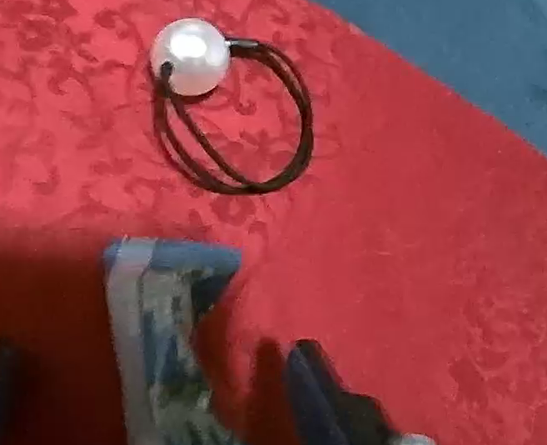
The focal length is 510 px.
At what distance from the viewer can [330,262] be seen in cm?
16.0

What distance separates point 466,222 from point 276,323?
0.318ft

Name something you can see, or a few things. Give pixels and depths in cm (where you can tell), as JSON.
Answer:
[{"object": "white pearl bead", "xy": [191, 67], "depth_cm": 14.2}, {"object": "red cloth", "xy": [12, 97], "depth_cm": 12.8}, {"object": "black hair tie", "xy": [237, 130]}]

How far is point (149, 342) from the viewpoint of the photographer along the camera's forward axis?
108 millimetres

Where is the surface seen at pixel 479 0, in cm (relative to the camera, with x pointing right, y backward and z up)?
(12.8, -26.6, 12.6)

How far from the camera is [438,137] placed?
0.203m

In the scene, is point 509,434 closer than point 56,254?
No

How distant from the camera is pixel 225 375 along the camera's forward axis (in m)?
0.134

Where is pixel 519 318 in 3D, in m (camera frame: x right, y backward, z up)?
(0.106, -0.197, -0.039)

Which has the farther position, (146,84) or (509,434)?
(509,434)

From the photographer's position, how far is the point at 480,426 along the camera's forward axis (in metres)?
0.171

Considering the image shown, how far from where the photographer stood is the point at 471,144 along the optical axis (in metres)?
0.214

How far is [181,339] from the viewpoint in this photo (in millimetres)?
110

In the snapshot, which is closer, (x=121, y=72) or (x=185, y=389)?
(x=185, y=389)

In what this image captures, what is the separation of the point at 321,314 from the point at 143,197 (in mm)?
63

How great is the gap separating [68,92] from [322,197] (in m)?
0.085

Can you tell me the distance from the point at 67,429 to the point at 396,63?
0.597 feet

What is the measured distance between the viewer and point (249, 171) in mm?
156
